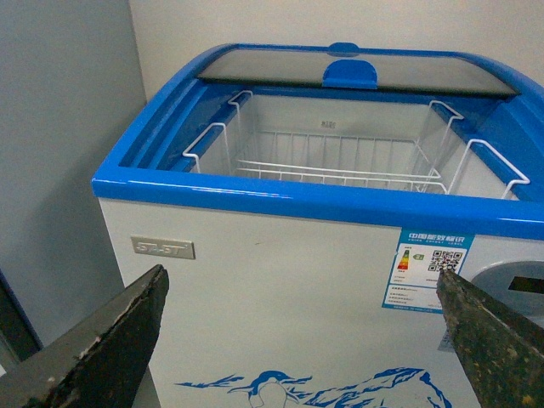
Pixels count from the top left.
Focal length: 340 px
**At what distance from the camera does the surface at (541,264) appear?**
Approx. 305 millimeters

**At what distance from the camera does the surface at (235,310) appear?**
Approx. 403 millimeters

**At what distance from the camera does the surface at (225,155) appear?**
Approx. 581 millimeters

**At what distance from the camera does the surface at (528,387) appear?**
Approx. 69 millimeters

